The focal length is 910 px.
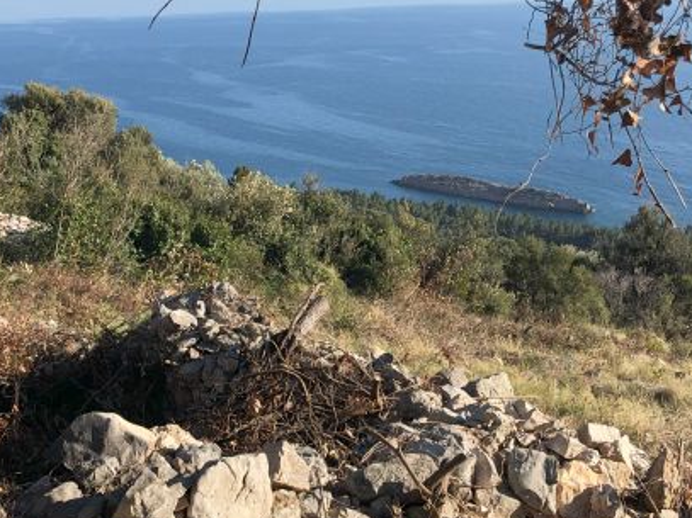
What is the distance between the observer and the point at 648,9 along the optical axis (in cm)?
217

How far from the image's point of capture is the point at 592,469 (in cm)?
539

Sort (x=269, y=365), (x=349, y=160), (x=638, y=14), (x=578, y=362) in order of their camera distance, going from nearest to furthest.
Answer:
1. (x=638, y=14)
2. (x=269, y=365)
3. (x=578, y=362)
4. (x=349, y=160)

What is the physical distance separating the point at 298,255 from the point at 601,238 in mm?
17527

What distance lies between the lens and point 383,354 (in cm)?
667

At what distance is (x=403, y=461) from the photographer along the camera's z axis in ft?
15.4

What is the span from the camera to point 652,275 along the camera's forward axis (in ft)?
78.1

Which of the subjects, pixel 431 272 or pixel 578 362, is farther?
pixel 431 272

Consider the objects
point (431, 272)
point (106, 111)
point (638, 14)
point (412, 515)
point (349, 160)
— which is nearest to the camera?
point (638, 14)

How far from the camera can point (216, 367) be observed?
6.21m

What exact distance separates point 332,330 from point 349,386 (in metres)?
5.95

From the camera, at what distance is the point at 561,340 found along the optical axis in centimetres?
1491

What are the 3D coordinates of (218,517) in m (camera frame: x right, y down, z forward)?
(-0.59, 1.20, 4.25)

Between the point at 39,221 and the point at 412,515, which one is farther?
the point at 39,221

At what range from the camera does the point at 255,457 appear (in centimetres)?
441

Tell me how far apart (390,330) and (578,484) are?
24.6 feet

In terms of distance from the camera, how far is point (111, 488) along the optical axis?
4537 mm

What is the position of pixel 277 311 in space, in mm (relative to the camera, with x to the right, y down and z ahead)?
(-884, 685, 11852)

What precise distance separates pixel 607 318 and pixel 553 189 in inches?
1306

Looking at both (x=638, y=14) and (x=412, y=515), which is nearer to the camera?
(x=638, y=14)

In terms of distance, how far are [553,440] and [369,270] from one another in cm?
1244

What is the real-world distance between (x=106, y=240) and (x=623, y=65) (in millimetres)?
11694

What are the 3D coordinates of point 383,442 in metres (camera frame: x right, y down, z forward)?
(0.21, 1.04, 5.16)
